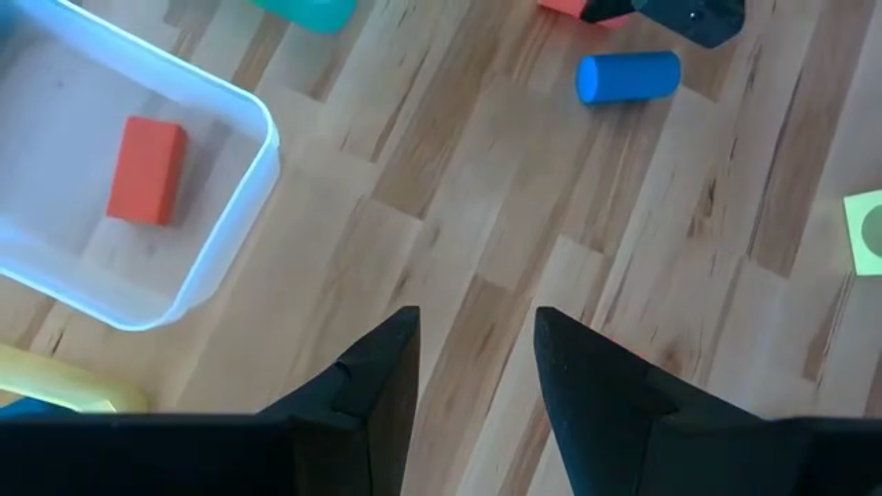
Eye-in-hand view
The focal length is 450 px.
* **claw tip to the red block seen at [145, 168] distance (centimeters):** 24.2
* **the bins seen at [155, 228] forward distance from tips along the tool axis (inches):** 6.3
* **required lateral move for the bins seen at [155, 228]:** left
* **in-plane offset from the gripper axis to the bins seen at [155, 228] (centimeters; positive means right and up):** (-18.6, -2.2)
